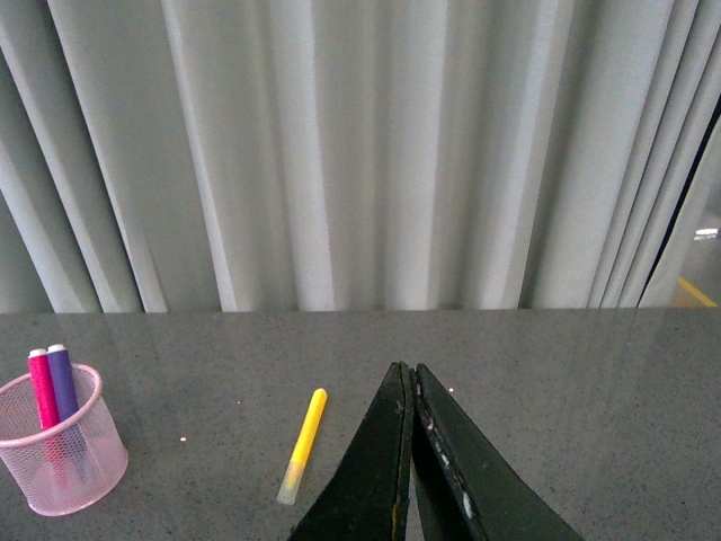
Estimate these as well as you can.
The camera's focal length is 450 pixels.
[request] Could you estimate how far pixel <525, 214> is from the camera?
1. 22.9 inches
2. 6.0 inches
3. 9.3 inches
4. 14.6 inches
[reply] 1.
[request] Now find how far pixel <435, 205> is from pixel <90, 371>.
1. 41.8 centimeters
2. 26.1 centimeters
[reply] 1.
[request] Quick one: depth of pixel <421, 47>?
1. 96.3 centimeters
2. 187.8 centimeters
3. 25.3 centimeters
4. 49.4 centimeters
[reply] 4.
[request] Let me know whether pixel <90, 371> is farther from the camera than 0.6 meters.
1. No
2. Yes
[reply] 1.
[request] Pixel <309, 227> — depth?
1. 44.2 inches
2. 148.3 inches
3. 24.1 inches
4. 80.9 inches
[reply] 3.
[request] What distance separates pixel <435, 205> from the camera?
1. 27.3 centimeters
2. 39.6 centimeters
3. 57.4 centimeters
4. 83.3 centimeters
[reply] 3.
